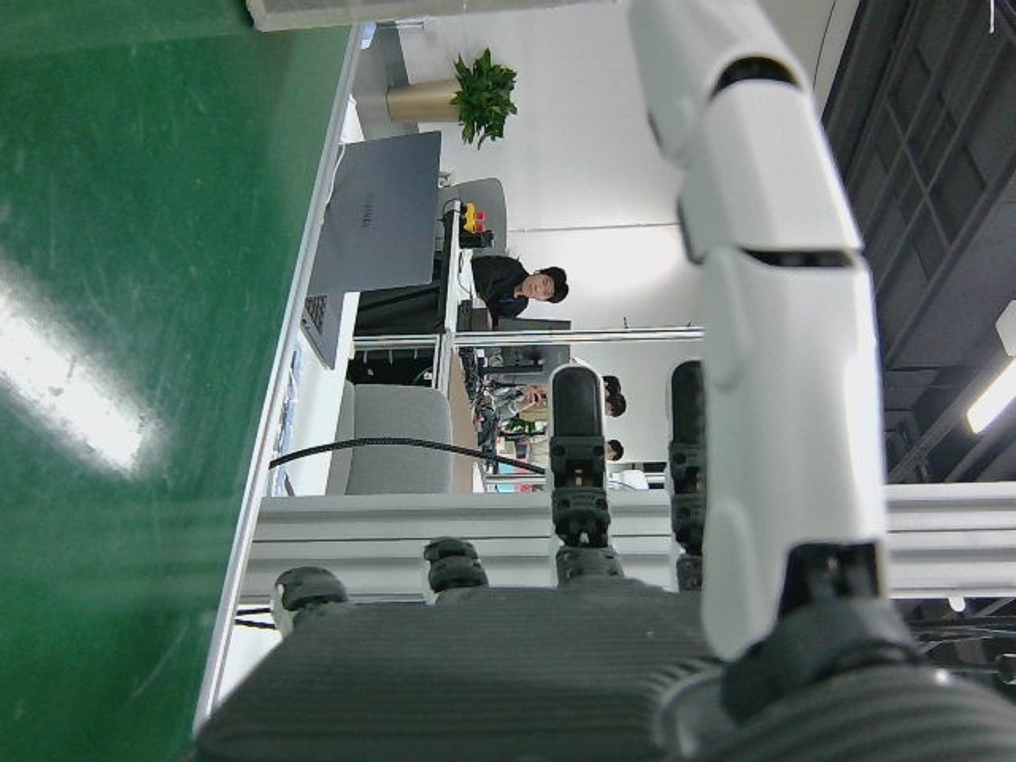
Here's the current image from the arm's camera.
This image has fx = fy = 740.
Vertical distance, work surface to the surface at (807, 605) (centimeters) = 16
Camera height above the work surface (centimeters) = 14
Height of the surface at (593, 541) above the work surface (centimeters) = 15
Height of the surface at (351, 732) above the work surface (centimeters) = 12
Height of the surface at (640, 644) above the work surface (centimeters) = 15
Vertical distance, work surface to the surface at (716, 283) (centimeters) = 16
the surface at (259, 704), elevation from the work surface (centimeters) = 10
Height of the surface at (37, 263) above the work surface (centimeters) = 0
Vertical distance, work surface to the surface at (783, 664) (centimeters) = 16
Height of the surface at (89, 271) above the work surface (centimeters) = 0
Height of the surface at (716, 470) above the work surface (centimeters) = 15
